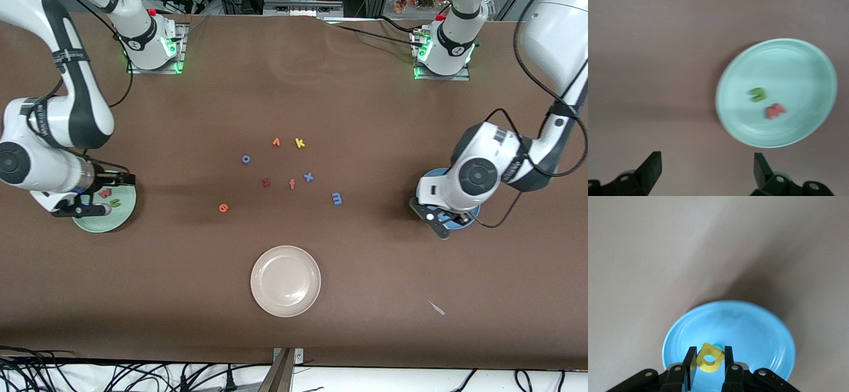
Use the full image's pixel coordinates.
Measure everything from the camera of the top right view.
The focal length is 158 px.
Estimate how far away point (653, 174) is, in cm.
13.1
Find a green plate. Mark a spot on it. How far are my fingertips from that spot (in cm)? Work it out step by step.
Where the fingertips would meet: pixel (708, 156), depth ≈ 16.4 cm
Green plate: pixel (800, 56), depth ≈ 25.4 cm
Ahead = object depth - fingertip depth = 25.4 - 16.4 = 9.0 cm
Right of the fingertips ≈ 14.2 cm
Down from the fingertips ≈ -12.7 cm
Distance = √(ahead² + right² + down²) = √(9.0² + 14.2² + (-12.7)²) = 21.1 cm
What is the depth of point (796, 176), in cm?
36.6
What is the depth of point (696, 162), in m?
0.350
